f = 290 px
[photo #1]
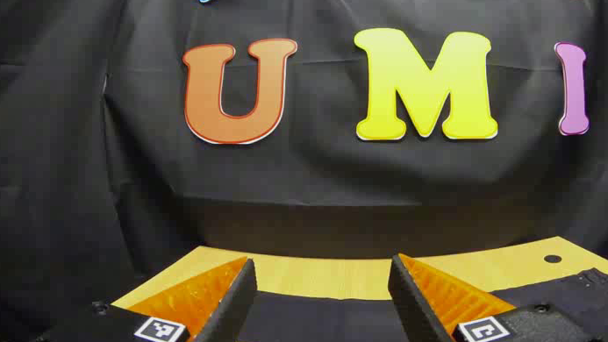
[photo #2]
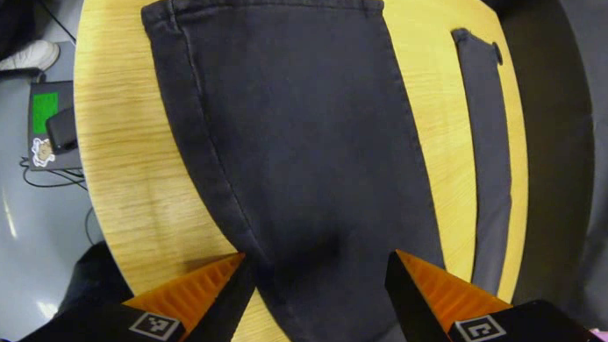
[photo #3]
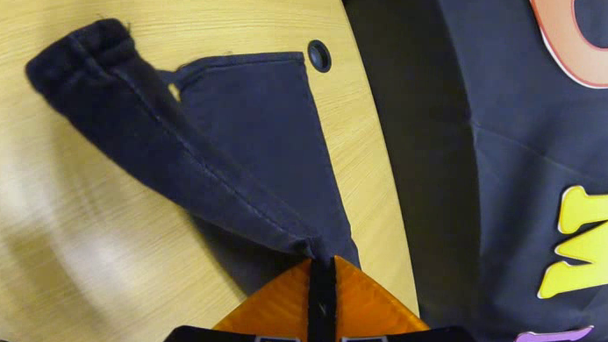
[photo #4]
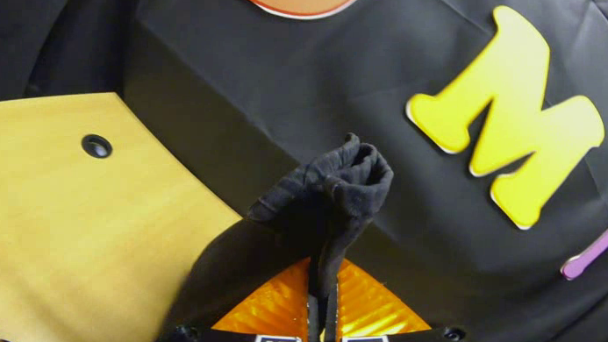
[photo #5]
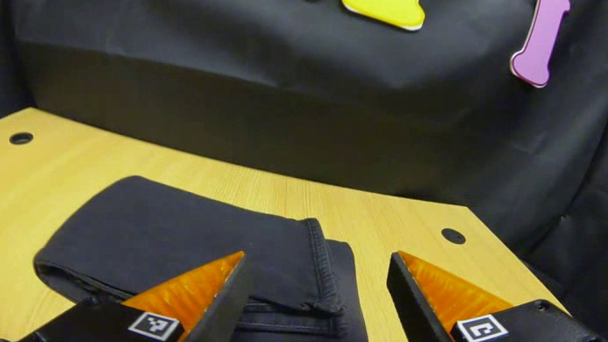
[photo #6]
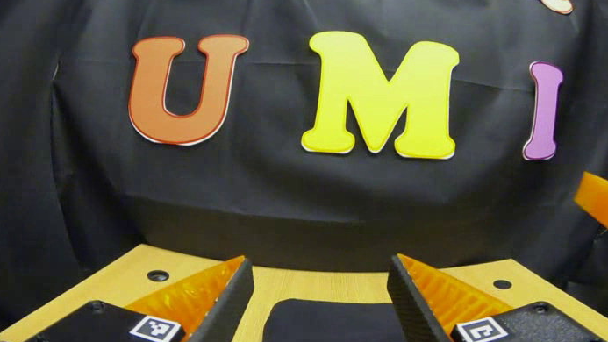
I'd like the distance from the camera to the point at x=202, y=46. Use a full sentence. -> The scene depth at the point at x=202, y=46 is 21.3in.
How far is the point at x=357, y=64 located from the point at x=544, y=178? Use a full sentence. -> Taking depth into account, the point at x=357, y=64 and the point at x=544, y=178 are 23.9in apart.
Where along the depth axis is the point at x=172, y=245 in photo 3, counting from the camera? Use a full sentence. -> From the lens, the point at x=172, y=245 in photo 3 is about 8.0in away.
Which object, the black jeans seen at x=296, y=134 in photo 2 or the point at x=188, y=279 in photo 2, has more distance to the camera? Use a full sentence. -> Between the black jeans seen at x=296, y=134 in photo 2 and the point at x=188, y=279 in photo 2, the one lying at greater depth is the black jeans seen at x=296, y=134 in photo 2.
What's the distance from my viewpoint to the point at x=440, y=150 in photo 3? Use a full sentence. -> The distance between the lens and the point at x=440, y=150 in photo 3 is 16.5in.
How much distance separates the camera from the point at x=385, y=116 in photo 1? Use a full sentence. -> Looking through the camera, the point at x=385, y=116 in photo 1 is about 21.9in away.
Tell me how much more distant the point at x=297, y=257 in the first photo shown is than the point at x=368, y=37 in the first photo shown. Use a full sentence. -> Along the depth axis, the point at x=297, y=257 in the first photo shown lies beyond the point at x=368, y=37 in the first photo shown by 4.6in.
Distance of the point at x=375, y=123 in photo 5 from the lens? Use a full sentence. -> The depth of the point at x=375, y=123 in photo 5 is 17.1in.
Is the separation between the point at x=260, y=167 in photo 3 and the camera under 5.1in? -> No
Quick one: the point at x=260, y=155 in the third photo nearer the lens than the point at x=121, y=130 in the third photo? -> No
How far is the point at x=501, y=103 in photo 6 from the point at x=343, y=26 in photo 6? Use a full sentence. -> The real-world distance between the point at x=501, y=103 in photo 6 and the point at x=343, y=26 in photo 6 is approximately 16.3in.
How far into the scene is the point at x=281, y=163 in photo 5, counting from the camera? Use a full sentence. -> The point at x=281, y=163 in photo 5 appears at a camera distance of 19.1in.
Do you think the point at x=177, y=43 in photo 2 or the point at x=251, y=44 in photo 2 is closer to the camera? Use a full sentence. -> Weighing the point at x=177, y=43 in photo 2 against the point at x=251, y=44 in photo 2 for camera distance, the nearer is the point at x=177, y=43 in photo 2.
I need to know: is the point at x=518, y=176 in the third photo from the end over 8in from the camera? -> Yes
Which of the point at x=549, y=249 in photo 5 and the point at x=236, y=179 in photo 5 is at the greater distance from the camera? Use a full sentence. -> Of the point at x=549, y=249 in photo 5 and the point at x=236, y=179 in photo 5, the camera is farther from the point at x=549, y=249 in photo 5.
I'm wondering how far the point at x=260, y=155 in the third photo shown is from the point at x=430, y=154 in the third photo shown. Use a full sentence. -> A straight line from the point at x=430, y=154 in the third photo shown to the point at x=260, y=155 in the third photo shown would be 12.0in long.
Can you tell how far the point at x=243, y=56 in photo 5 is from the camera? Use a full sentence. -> The estimated depth of the point at x=243, y=56 in photo 5 from the camera is 14.3in.
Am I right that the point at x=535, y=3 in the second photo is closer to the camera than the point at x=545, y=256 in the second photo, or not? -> Yes
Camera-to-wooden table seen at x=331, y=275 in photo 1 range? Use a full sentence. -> The z-distance from the camera to the wooden table seen at x=331, y=275 in photo 1 is 22.2in.
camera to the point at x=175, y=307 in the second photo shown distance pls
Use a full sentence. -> From where the picture was taken, the point at x=175, y=307 in the second photo shown is about 3.2in away.
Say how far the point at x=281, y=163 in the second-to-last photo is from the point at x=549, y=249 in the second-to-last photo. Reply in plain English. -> Straight-line distance, the point at x=281, y=163 in the second-to-last photo to the point at x=549, y=249 in the second-to-last photo: 32.3in.
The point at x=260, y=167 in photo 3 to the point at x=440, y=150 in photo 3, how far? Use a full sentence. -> The distance of the point at x=260, y=167 in photo 3 from the point at x=440, y=150 in photo 3 is about 12.1in.
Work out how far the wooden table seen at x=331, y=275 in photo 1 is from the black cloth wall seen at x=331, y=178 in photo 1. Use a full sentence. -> The actual distance between the wooden table seen at x=331, y=275 in photo 1 and the black cloth wall seen at x=331, y=178 in photo 1 is close to 9.6in.
